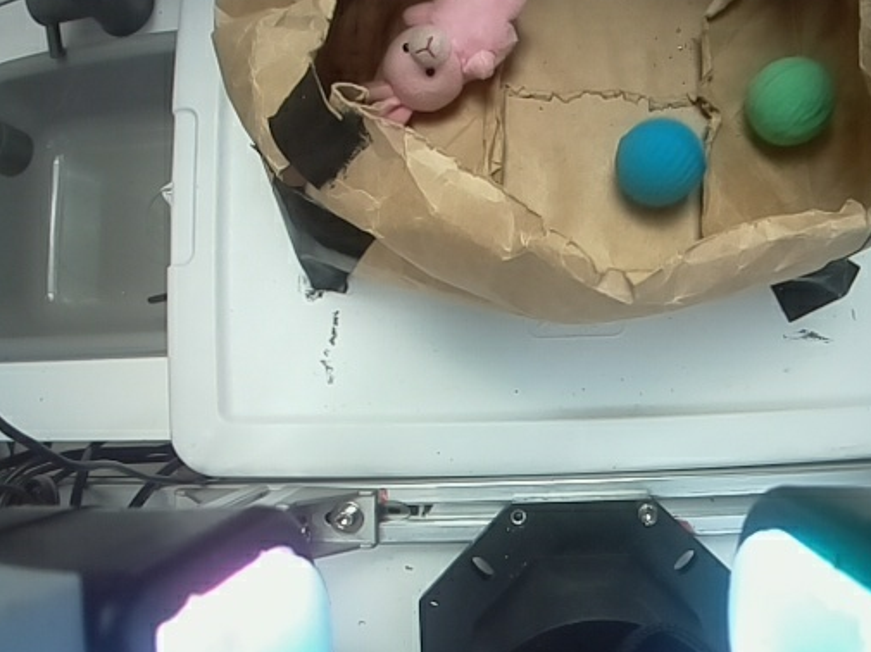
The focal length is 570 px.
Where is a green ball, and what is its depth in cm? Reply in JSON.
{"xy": [790, 100], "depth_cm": 25.6}
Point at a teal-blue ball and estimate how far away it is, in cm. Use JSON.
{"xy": [659, 161], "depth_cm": 26.4}
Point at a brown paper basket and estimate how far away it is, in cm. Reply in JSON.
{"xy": [554, 256], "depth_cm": 15.8}
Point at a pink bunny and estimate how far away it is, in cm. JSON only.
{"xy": [447, 40], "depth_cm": 25.9}
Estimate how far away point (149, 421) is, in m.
0.287
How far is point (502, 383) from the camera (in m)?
0.282
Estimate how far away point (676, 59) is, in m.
0.291
